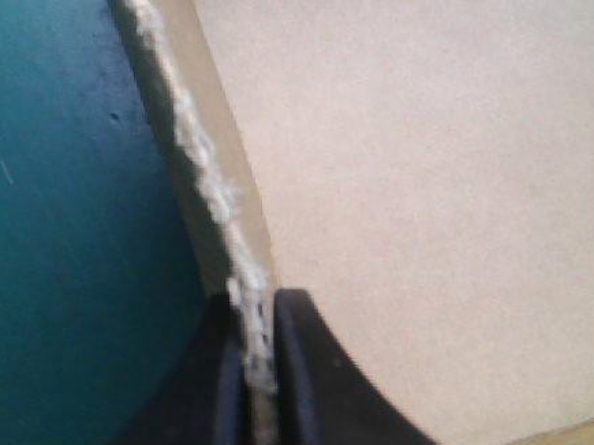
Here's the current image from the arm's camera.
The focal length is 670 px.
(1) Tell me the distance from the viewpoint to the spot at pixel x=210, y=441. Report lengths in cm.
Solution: 7.5
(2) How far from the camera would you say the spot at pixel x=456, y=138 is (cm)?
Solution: 19.3
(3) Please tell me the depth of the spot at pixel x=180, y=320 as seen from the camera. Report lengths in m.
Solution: 0.202
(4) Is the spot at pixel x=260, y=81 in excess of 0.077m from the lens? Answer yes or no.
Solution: yes
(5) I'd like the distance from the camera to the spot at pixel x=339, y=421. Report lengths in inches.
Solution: 3.1
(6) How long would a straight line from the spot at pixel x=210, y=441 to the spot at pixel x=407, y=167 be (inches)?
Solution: 5.2
